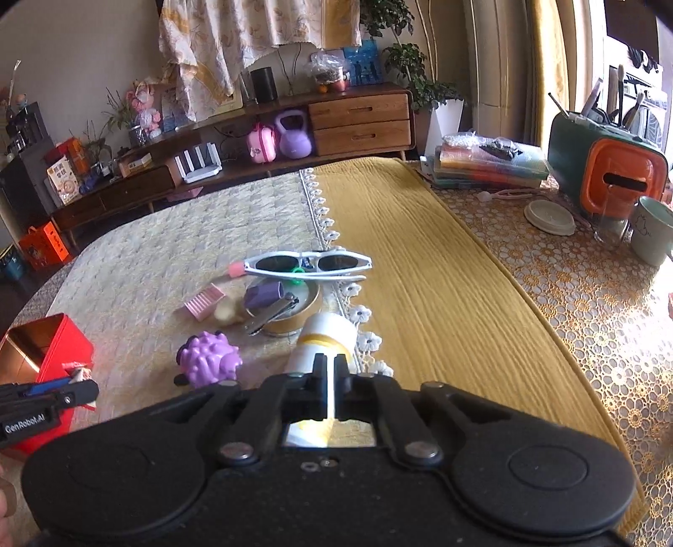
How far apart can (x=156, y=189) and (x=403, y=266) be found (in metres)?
1.75

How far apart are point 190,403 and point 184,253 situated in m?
0.41

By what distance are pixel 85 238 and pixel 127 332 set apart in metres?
2.19

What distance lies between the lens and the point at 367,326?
282 mm

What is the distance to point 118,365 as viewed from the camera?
28.7 centimetres

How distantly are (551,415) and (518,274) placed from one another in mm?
167

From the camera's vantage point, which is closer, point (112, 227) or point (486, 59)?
point (486, 59)

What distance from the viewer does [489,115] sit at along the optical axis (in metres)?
1.32

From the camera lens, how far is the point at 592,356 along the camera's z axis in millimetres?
209

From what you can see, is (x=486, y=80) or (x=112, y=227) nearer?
(x=486, y=80)

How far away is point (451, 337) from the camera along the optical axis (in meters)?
0.26

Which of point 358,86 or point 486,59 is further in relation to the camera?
point 358,86

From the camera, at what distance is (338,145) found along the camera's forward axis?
1483 mm

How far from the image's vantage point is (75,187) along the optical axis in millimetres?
1604

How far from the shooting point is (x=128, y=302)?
0.37 meters

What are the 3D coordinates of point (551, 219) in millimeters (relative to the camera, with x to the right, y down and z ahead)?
(311, -95, 355)

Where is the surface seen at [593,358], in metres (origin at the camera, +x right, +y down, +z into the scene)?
(0.241, 0.065, 0.207)
